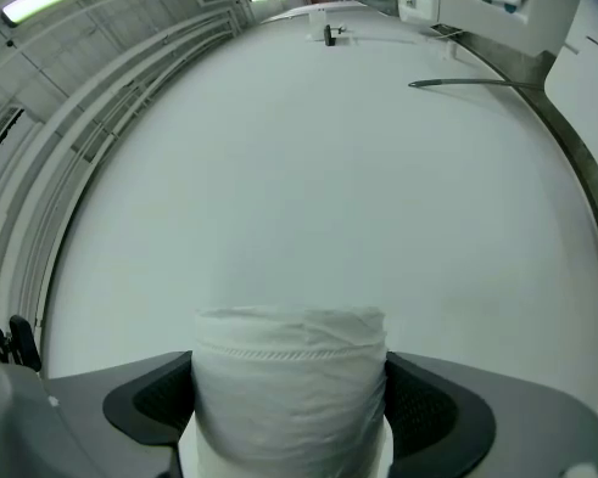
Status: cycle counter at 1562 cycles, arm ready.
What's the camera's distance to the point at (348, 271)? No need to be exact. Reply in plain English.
The camera is 26 cm from the point at (348, 271).
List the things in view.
White cylinder, gripper, white surface, rails, thin dark pointed object, small black item
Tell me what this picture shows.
A gripper is holding a white, soft-looking cylinder over a large, mostly empty white surface.
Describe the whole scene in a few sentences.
A gripper with grey arms and black pads holds a white, cloth-like cylindrical object above a wide, plain white surface. White rails or pipes run along the left side, and a thin dark pointed object sticks in from the right. A small black item sits near the far end of the surface.
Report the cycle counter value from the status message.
The cycle counter is at 1562 cycles.
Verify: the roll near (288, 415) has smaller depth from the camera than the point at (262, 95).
yes
